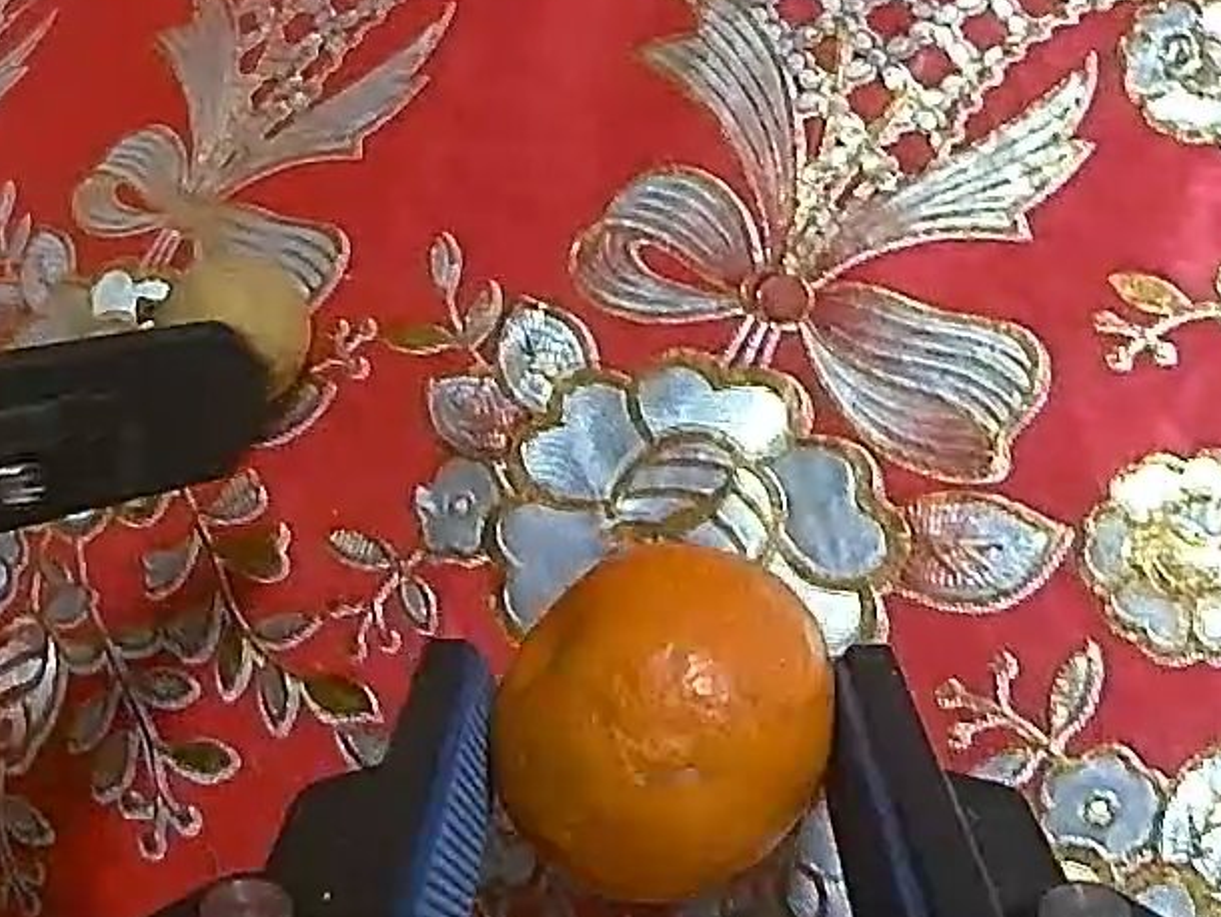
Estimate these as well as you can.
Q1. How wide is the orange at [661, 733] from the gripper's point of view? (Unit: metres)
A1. Something like 0.030 m.

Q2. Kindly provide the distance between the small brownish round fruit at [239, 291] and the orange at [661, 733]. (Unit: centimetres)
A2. They're about 10.0 cm apart.

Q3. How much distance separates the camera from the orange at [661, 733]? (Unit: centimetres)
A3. I'd estimate 10.2 cm.

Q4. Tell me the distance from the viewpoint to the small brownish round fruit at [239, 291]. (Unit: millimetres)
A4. Depth: 170 mm.

